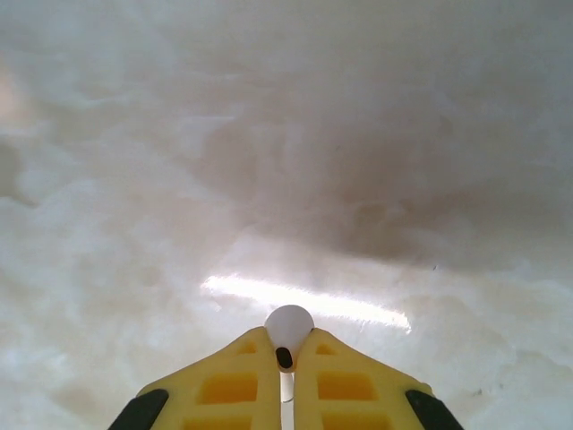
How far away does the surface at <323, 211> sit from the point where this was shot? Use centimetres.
11.5
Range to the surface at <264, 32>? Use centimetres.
10.3
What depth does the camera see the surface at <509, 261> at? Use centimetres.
10.6
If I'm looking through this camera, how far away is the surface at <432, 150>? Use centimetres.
10.2
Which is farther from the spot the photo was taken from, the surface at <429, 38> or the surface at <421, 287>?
surface at <421, 287>
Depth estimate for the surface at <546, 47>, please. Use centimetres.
8.9
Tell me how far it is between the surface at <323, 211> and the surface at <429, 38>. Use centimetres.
5.7
